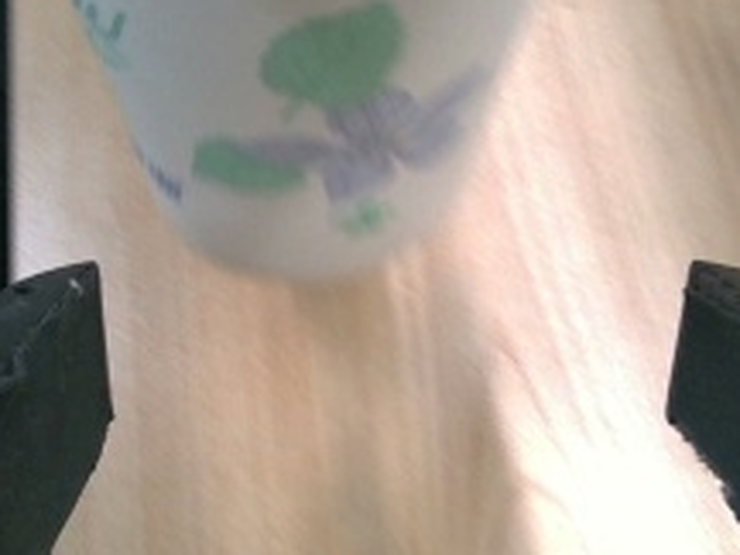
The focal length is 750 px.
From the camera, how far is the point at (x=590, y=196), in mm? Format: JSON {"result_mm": 165}
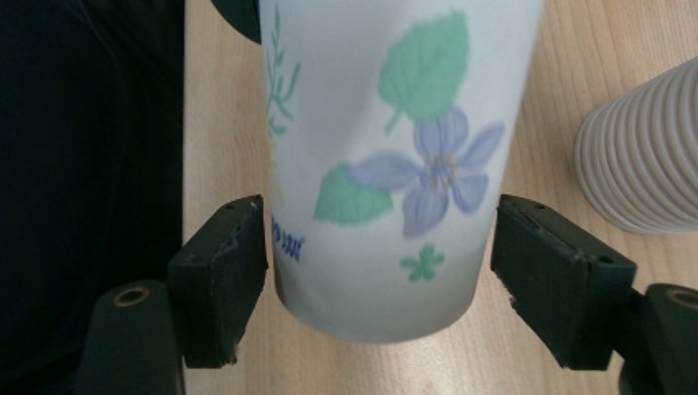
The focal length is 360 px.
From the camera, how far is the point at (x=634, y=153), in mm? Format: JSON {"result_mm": 148}
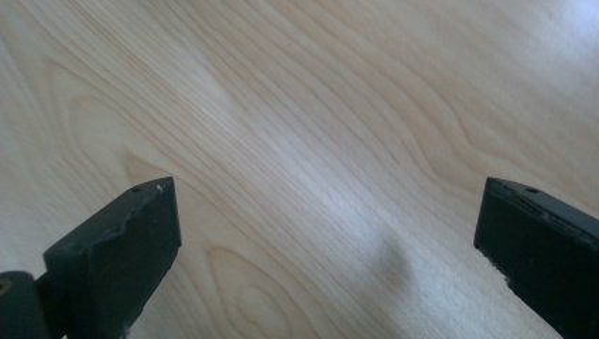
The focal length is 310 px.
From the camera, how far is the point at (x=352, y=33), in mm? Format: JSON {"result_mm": 168}
